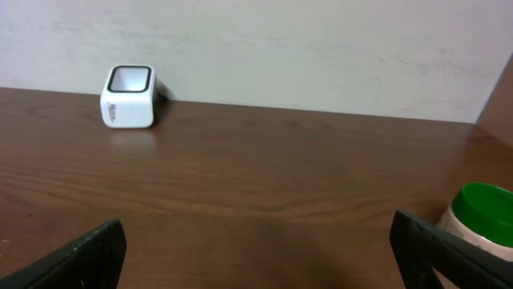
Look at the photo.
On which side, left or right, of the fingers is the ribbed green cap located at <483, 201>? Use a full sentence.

In the photo, the ribbed green cap located at <483, 201> is found to the right of the gripper.

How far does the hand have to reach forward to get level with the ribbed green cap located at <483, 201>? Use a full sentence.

For the fingertips to be even with the ribbed green cap located at <483, 201>, the arm must advance 5.5 inches.

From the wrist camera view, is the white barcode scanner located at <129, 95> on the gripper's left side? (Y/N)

Y

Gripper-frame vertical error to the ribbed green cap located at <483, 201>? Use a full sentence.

The gripper's vertical error to the ribbed green cap located at <483, 201>, expressed in its own frame, is 3.5 inches down.

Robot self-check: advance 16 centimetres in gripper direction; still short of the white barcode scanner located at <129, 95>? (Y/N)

Y

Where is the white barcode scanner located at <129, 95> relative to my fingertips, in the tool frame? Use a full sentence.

Measured from the fingertips in the end effector's frame, the white barcode scanner located at <129, 95> lies 8.8 inches left, 1.6 inches down and 14.8 inches forward.

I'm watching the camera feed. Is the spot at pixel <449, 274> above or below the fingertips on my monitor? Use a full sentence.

In the picture, the spot at pixel <449, 274> is below the fingertips.

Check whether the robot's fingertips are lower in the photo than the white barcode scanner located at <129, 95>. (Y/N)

Y.

